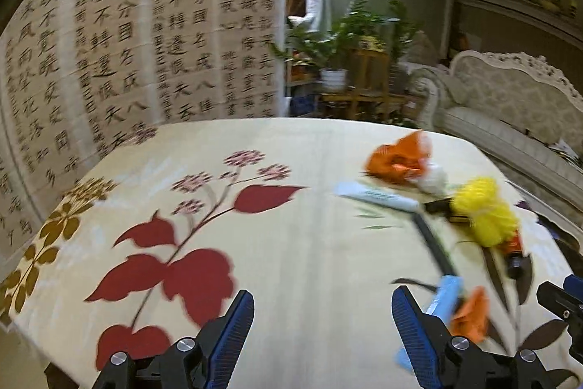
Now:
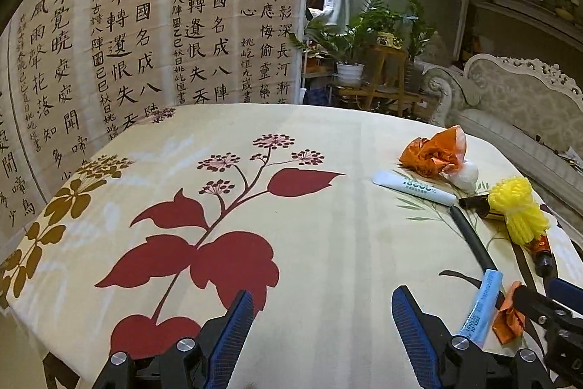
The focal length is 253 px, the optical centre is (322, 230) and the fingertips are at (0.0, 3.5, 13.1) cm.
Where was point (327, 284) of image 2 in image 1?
[281, 297]
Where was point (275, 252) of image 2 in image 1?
[235, 266]
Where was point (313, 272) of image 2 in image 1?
[269, 285]
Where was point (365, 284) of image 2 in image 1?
[318, 296]
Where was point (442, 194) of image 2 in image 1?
[404, 201]
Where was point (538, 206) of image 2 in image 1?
[509, 205]
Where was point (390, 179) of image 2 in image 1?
[352, 189]
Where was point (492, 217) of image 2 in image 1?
[459, 220]
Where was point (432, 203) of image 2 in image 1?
[394, 210]
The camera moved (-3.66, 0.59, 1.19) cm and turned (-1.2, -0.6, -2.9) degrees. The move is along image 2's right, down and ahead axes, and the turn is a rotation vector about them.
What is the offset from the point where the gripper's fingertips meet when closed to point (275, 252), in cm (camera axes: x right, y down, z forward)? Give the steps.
Match in image 1: (235, 266)
Lens distortion: too large to triangulate
Depth ≈ 19.0 cm
Right of the camera = (x - centre x) · depth / focal length = (275 - 322) · 19.0 / 253 = -3.5 cm
Down from the camera = (y - centre y) · depth / focal length = (252 - 230) · 19.0 / 253 = 1.7 cm
Offset = (right, down, depth) - fingertips = (-3.5, 1.7, 19.0) - (0.0, 3.5, 13.1) = (-3.5, -1.8, 5.9) cm
Would the fingertips close on that exact spot? no
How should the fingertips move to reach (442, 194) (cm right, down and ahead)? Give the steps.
Match in image 1: (404, 201)
Lens distortion: too large to triangulate
Depth ≈ 24.9 cm
Right of the camera ≈ 13.0 cm
Down from the camera ≈ -3.8 cm
Offset = (right, down, depth) - fingertips = (13.0, -3.8, 24.9) - (0.0, 3.5, 13.1) = (13.0, -7.3, 11.8) cm
Would the fingertips close on that exact spot? no
